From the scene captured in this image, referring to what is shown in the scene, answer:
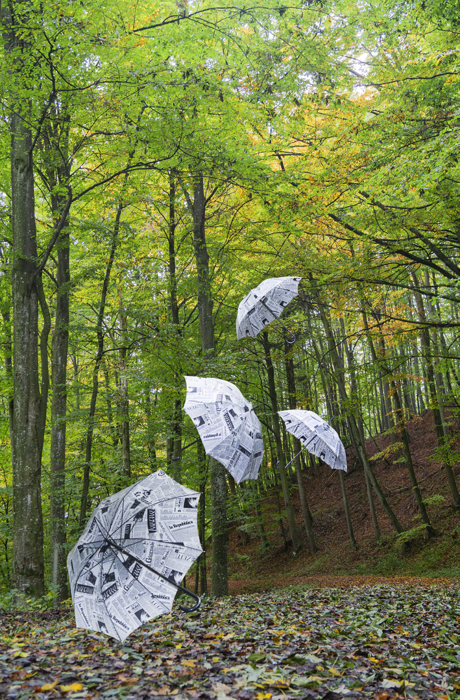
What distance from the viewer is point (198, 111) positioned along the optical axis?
6637 millimetres

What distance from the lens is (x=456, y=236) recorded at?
761 centimetres

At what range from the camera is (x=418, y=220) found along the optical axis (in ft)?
23.9

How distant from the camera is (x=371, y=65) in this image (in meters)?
7.75

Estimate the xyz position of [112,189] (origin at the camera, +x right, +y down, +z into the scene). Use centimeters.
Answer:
(-233, -318, 855)

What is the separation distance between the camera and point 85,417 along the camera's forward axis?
9055 millimetres

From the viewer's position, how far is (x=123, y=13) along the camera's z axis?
6.16 m

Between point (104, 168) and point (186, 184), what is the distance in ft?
7.75

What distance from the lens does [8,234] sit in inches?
345

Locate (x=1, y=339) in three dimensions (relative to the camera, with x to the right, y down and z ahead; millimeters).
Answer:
(-5786, -255, 10938)

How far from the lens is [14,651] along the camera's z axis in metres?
3.67

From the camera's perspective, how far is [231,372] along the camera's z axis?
8039 millimetres

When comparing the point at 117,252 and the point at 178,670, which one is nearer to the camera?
the point at 178,670

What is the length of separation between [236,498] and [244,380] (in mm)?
4936

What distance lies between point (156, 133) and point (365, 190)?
3.33 meters

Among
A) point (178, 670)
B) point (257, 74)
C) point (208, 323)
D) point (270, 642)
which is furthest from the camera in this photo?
point (208, 323)

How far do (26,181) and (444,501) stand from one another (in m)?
13.6

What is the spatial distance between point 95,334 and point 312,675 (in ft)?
24.2

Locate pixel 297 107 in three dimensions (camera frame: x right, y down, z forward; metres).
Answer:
(1.16, -4.18, 7.43)

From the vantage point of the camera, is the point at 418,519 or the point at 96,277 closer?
the point at 96,277

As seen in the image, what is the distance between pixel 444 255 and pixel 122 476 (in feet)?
25.1

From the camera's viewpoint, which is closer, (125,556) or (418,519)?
(125,556)

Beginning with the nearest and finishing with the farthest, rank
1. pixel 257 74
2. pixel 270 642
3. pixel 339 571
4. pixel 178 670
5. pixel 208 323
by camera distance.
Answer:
1. pixel 178 670
2. pixel 270 642
3. pixel 257 74
4. pixel 208 323
5. pixel 339 571
